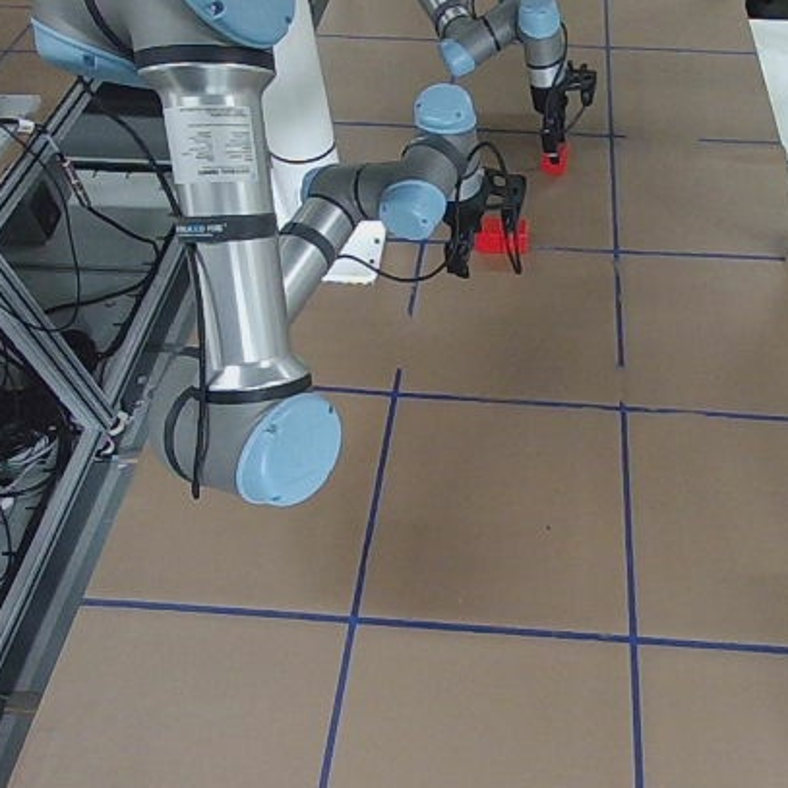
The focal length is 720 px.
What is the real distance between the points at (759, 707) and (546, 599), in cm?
31.6
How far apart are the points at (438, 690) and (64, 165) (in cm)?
170.0
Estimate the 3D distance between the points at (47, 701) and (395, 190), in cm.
81.9
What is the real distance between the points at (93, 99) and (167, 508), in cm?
139.1
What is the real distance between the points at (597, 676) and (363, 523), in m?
0.415
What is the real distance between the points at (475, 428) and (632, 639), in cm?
42.6
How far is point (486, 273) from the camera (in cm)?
142.2
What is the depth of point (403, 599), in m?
1.041
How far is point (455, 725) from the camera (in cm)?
94.3
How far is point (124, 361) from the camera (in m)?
2.198
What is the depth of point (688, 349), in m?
1.320
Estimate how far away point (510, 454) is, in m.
1.186
